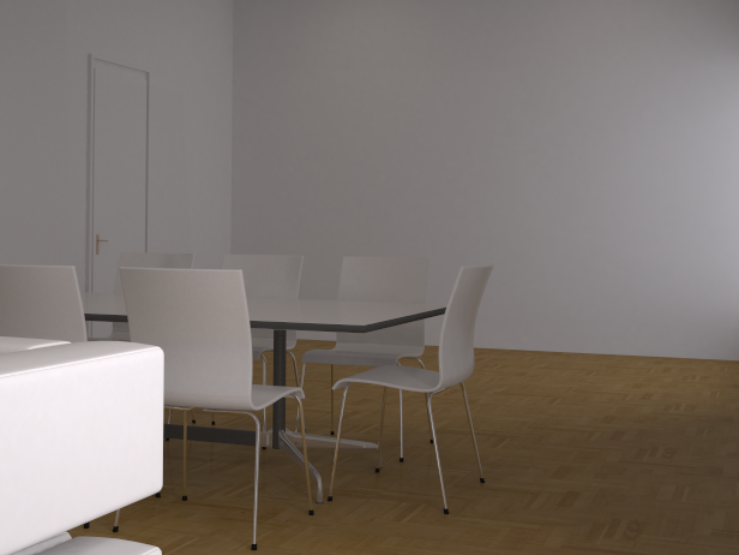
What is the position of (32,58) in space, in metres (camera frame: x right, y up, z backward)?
(-2.40, 1.56, -7.48)

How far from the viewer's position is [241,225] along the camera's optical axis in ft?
35.0

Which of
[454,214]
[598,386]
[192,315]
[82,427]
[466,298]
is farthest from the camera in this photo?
[454,214]

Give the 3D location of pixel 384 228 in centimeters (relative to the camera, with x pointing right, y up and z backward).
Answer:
(14, 47, -1013)

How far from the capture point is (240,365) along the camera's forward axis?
359 centimetres

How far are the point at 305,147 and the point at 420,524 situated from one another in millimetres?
6888

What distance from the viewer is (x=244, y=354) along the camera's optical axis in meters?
3.59

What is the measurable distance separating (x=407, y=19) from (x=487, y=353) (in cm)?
323

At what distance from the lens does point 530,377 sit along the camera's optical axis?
25.8ft

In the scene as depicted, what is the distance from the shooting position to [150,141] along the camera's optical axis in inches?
364

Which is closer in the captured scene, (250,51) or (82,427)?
(82,427)

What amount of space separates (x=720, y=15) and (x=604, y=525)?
20.8 feet

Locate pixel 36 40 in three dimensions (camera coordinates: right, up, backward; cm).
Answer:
(-238, 170, -750)

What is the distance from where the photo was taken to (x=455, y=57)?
32.2 feet

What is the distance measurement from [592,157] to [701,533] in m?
5.99

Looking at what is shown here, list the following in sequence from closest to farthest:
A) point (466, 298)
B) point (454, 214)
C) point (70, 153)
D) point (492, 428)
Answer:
point (466, 298) < point (492, 428) < point (70, 153) < point (454, 214)

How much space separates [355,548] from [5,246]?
15.0ft

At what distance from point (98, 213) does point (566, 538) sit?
18.9 ft

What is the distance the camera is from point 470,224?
32.3 ft

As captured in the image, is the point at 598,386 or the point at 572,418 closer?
the point at 572,418

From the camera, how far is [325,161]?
10321mm

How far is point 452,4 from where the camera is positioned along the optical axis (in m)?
9.81

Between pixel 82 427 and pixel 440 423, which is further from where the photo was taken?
pixel 440 423
